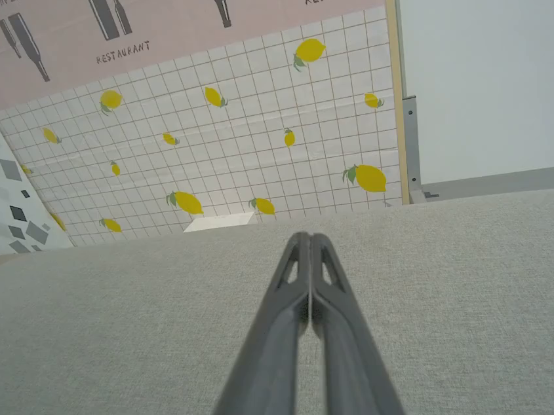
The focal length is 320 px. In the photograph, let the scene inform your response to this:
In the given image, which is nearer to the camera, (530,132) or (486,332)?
(486,332)

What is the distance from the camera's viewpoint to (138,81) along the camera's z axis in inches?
35.97

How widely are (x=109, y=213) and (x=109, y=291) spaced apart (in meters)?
0.87

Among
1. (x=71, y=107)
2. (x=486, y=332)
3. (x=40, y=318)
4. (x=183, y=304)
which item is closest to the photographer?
(x=486, y=332)

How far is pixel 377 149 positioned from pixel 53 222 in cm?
119.7

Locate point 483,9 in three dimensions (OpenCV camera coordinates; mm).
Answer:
(534, -514, 797)

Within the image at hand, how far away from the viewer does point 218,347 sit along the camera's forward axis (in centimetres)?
27.0

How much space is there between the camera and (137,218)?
1.16 metres

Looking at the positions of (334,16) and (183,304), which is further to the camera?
(334,16)

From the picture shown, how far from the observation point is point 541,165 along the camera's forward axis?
0.93 m

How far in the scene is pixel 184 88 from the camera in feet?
2.94

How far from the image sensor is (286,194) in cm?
97.3

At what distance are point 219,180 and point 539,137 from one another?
3.157 ft

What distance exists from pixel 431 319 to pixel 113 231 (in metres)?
1.20

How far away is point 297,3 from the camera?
0.74 metres

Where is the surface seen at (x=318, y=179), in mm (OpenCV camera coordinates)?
(120, -79, 925)

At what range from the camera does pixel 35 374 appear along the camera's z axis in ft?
0.98

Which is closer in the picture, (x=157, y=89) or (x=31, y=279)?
(x=31, y=279)

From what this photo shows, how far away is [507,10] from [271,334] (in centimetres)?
107.1

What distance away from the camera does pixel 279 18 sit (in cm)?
76.5

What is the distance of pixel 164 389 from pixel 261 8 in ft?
2.61

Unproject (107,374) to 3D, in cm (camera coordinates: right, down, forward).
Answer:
(-14.1, 14.0, 27.5)

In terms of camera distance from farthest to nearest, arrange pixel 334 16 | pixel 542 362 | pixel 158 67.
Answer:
pixel 158 67, pixel 334 16, pixel 542 362
